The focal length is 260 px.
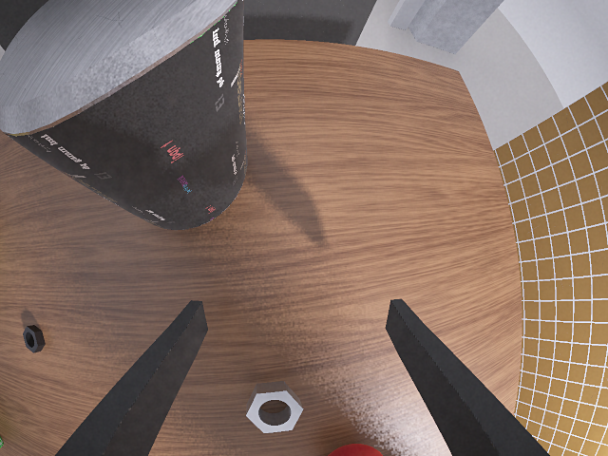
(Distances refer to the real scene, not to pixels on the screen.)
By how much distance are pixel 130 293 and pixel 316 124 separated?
0.150m

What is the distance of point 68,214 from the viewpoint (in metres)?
0.114

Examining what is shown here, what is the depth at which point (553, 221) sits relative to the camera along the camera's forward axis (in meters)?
0.309

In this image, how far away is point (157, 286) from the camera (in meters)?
0.119

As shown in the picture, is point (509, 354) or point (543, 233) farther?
point (543, 233)

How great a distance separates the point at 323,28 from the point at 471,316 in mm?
517

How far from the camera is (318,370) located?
0.414 feet

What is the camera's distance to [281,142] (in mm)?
147

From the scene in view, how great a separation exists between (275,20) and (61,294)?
502mm

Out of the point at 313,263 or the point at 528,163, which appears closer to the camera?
the point at 313,263

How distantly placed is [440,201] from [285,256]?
0.113 meters

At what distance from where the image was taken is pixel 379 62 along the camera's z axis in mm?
177

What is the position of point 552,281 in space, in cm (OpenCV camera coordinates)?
(46.7, 10.1, 31.0)

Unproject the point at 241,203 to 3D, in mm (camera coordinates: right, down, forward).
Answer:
(-34, -13, 136)

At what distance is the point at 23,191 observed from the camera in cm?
10.6

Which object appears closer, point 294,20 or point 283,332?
point 283,332

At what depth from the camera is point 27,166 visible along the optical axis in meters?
0.109
